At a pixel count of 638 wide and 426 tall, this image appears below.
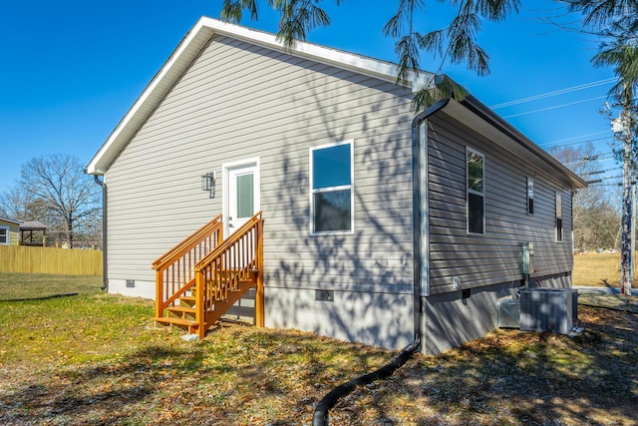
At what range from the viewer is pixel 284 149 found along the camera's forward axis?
23.6 ft

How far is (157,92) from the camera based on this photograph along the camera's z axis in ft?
30.8

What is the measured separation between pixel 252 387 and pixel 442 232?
3214 millimetres

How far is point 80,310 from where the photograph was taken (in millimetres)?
8547

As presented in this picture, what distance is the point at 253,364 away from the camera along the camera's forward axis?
5270 mm

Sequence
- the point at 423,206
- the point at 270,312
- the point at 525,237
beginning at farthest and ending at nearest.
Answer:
1. the point at 525,237
2. the point at 270,312
3. the point at 423,206

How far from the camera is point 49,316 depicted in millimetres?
7992

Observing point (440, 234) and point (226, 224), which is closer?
point (440, 234)

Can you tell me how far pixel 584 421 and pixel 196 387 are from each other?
3.56m

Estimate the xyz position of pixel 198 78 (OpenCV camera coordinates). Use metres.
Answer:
(-2.36, -2.64, 8.84)

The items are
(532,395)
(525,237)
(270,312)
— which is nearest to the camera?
(532,395)

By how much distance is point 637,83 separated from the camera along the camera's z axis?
365cm

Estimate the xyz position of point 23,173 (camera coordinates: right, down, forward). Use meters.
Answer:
(-23.97, -3.23, 36.53)

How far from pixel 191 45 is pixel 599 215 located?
123 ft

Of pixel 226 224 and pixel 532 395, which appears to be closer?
pixel 532 395

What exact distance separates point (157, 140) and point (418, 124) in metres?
6.16

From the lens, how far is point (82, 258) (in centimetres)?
2245

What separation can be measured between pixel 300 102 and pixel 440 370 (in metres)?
4.34

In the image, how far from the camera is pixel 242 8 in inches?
164

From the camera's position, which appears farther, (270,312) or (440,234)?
(270,312)

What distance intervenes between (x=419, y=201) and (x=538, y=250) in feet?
19.4

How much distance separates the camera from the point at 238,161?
25.9 ft

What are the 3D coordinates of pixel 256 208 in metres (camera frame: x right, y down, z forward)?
(-1.04, -0.08, 7.54)
